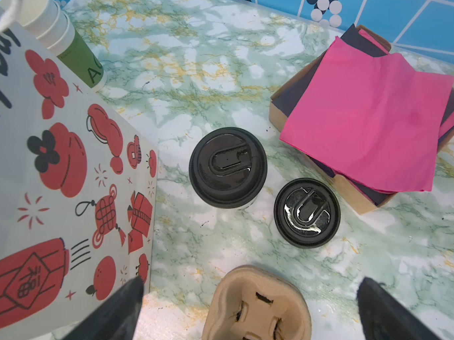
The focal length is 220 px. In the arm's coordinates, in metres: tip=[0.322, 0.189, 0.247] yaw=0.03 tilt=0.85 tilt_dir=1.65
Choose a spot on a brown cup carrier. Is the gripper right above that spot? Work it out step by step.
Brown cup carrier: pixel (256, 318)
Spot straight below the gripper: (254, 271)
Offset right in the picture ≈ 0.002 m
Offset up in the picture ≈ -0.049 m
Picture right, in the arm's axes = (cos(yaw), sin(yaw)) = (cos(0.03), sin(0.03)) = (1.000, 0.030)
Picture up, in the arm's axes = (-sin(yaw), cos(yaw)) = (-0.030, 1.000)
Move = offset right * picture right + offset up * picture up = 0.002 * (1.000, 0.030) + (-0.049) * (-0.030, 1.000) = (0.003, -0.049) m
New position = tip + move = (0.322, 0.189) + (0.003, -0.049) = (0.325, 0.140) m
Length of the move = sqrt(0.003^2 + (-0.049)^2) = 0.049 m
Lined up (within 0.02 m)? 0.049 >= 0.02, so no
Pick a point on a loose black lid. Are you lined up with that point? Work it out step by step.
Loose black lid: pixel (307, 212)
Spot straight below the gripper: (254, 271)
Offset right in the picture ≈ 0.070 m
Offset up in the picture ≈ 0.065 m
Picture right, in the arm's axes = (cos(yaw), sin(yaw)) = (cos(0.03), sin(0.03)) = (1.000, 0.030)
Picture up, in the arm's axes = (-sin(yaw), cos(yaw)) = (-0.030, 1.000)
Move = offset right * picture right + offset up * picture up = 0.070 * (1.000, 0.030) + 0.065 * (-0.030, 1.000) = (0.068, 0.067) m
New position = tip + move = (0.322, 0.189) + (0.068, 0.067) = (0.390, 0.256) m
Length of the move = sqrt(0.068^2 + 0.067^2) = 0.095 m
Lined up (within 0.02 m)? 0.095 >= 0.02, so no
